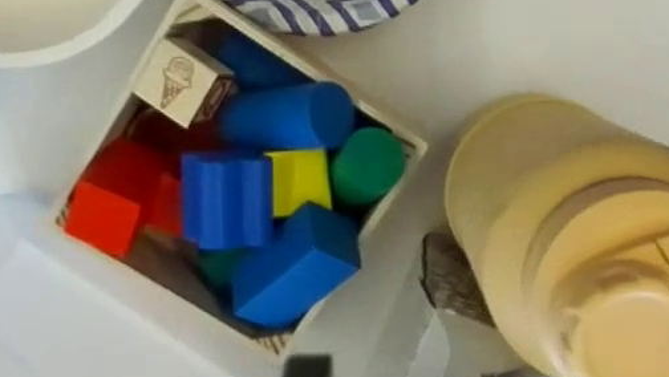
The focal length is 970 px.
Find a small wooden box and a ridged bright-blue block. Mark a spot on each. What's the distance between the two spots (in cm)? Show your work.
Small wooden box: at (197, 19), depth ~ 45.6 cm
Ridged bright-blue block: at (226, 178), depth ~ 44.5 cm
Gap across the image ~ 7.7 cm
Depth gap = 45.6 - 44.5 = 1.1 cm
Straight-line distance = sqrt(gap across the image**2 + depth gap**2) = sqrt(7.7**2 + 1.1**2) = 7.8 cm
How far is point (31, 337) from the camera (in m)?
0.489
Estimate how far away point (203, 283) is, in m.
0.517
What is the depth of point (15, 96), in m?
0.510
